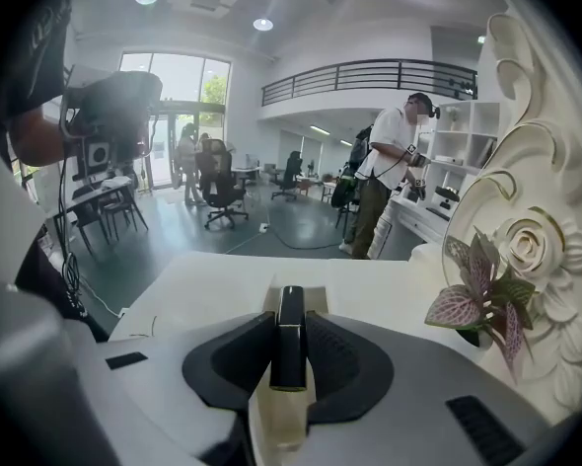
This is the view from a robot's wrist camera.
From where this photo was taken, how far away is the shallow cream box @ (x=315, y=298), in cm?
15
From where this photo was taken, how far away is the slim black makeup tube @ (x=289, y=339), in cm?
9
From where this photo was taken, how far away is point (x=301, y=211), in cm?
303
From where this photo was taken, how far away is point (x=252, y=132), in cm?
440
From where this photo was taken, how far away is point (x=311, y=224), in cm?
252
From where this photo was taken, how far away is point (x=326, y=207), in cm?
345
